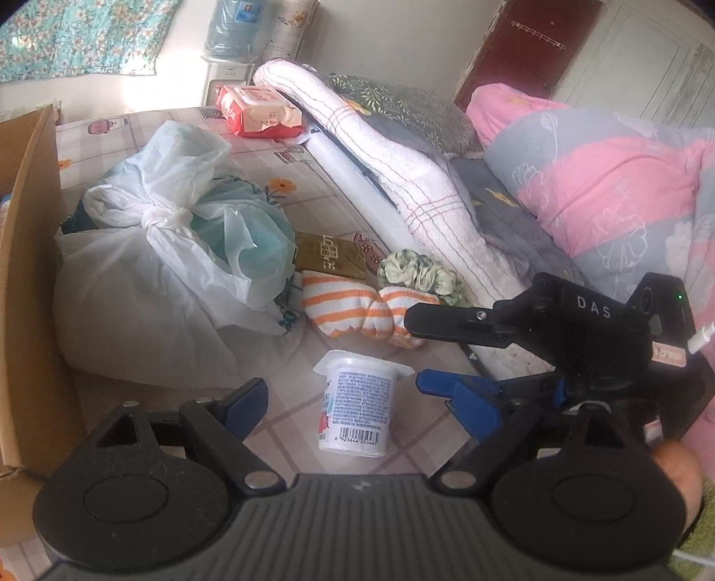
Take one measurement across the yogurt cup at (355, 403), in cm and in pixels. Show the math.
Physical size ≈ 6.5 cm
Endpoints: (344, 453), (367, 356)
Size in pixels = √((367 − 344)² + (453 − 356)²) = 100 px
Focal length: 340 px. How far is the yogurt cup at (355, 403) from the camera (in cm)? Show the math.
Depth = focal length × physical size / size in pixels = 340 × 6.5 / 100 = 22.1 cm
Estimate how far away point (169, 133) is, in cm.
21.2
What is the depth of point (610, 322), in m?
0.122
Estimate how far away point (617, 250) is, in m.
0.418
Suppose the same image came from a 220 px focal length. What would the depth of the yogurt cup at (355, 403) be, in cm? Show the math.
Depth = focal length × physical size / size in pixels = 220 × 6.5 / 100 = 14.3 cm
